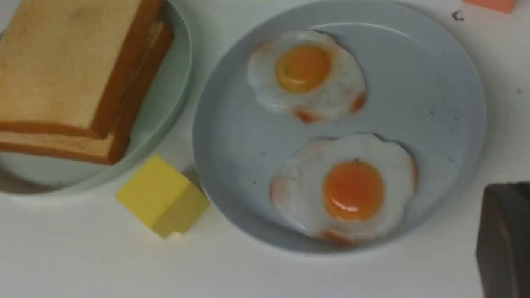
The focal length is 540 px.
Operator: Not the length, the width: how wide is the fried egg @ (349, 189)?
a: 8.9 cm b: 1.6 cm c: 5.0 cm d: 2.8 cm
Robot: a
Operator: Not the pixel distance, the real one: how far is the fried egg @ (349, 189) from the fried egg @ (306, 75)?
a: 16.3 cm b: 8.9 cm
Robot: b
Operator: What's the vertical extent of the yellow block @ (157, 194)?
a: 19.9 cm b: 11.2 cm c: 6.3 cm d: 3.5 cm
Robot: d
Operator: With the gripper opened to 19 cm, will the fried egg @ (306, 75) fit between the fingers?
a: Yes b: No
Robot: a
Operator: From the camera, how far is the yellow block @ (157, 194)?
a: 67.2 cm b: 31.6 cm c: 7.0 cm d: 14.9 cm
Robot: b
